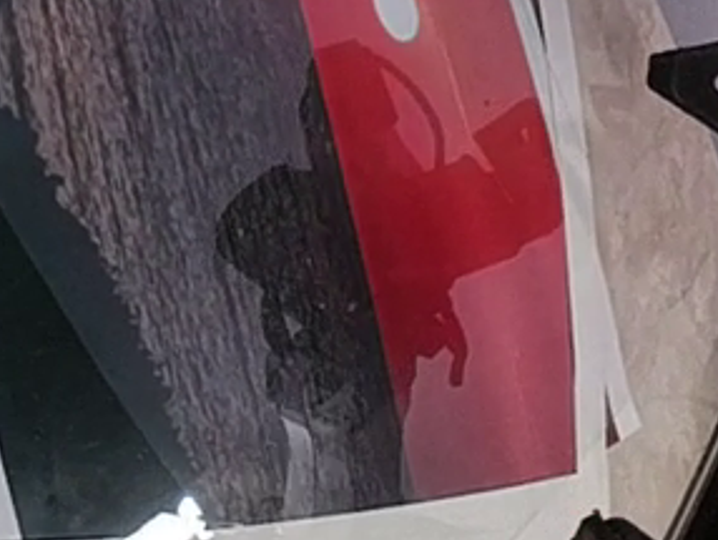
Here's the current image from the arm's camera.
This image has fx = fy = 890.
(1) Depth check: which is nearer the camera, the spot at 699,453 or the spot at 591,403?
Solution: Pretty sure it's the spot at 591,403.
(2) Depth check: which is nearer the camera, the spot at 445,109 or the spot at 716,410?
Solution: Pretty sure it's the spot at 445,109.
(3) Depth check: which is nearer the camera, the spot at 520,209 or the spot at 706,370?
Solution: Pretty sure it's the spot at 520,209.
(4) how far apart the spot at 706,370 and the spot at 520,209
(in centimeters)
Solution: It comes to 20.3 cm.
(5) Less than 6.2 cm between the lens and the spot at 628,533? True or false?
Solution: False
